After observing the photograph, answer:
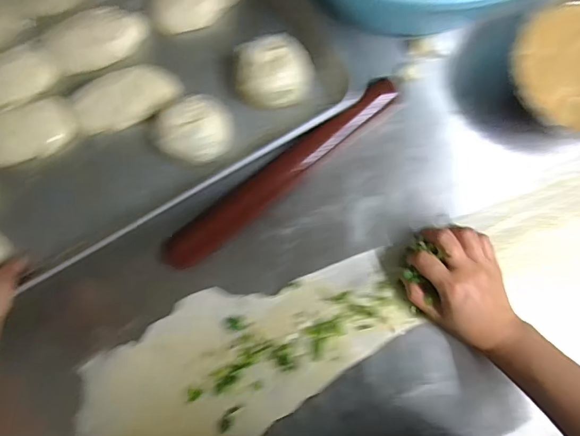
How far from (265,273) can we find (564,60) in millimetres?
391

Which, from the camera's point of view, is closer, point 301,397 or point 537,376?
point 537,376

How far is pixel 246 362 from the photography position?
1.520 feet

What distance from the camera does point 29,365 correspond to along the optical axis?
0.455m

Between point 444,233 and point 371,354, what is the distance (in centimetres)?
15.4

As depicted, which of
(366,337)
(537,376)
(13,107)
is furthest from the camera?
(13,107)

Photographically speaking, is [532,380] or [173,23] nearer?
[532,380]

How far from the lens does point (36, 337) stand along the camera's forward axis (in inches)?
18.28

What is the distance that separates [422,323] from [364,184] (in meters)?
0.165

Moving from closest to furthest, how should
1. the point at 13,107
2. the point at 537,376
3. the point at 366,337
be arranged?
the point at 537,376
the point at 366,337
the point at 13,107

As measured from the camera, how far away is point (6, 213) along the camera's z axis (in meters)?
0.506

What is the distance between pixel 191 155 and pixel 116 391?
282 mm

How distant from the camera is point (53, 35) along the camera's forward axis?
0.516 m

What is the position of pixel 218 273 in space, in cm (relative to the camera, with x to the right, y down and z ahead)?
(-8.4, 6.4, 48.2)

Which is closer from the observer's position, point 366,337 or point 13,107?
point 366,337

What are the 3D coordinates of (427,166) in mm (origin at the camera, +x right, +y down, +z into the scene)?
(159, -60, 476)

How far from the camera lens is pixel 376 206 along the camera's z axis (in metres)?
0.473

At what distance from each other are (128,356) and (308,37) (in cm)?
42.6

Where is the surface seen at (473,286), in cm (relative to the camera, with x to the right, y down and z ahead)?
(18.0, 6.8, 40.5)

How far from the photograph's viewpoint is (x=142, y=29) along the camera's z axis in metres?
0.513

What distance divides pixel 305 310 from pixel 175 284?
15.6 cm

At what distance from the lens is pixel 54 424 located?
461mm

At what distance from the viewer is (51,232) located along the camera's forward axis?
51.1cm
